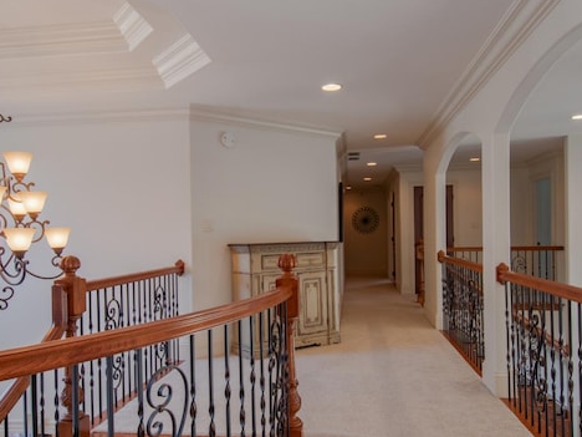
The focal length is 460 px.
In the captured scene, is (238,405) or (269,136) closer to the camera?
(238,405)

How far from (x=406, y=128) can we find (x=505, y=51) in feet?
8.54

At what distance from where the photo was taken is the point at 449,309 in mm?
5313

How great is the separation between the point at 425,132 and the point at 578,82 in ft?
6.20

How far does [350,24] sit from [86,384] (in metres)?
3.50

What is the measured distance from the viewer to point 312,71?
3602 millimetres

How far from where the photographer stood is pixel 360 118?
5.11m

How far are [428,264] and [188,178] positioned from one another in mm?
3549

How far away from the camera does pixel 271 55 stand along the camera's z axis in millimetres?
3275

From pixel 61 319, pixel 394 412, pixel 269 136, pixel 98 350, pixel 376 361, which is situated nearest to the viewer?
pixel 98 350

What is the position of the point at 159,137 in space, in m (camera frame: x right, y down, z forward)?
(-1.31, -0.80, 4.63)

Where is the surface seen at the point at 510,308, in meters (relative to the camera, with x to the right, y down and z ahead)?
(1.63, 0.67, 3.38)

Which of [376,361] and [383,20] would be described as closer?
[383,20]

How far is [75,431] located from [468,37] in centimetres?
307

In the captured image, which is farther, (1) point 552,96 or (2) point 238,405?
(1) point 552,96

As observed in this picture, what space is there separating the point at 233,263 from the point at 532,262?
5192 mm

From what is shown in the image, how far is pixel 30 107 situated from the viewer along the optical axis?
4483mm

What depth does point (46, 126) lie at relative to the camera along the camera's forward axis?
473 cm

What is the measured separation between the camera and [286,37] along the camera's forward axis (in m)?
3.01

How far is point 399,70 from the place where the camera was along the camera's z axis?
3.61 metres

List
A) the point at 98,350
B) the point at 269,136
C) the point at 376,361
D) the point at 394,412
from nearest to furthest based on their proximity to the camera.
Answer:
1. the point at 98,350
2. the point at 394,412
3. the point at 376,361
4. the point at 269,136

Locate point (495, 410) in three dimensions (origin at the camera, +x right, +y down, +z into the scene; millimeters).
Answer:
(1387, 1300, 3051)

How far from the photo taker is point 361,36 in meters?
3.00
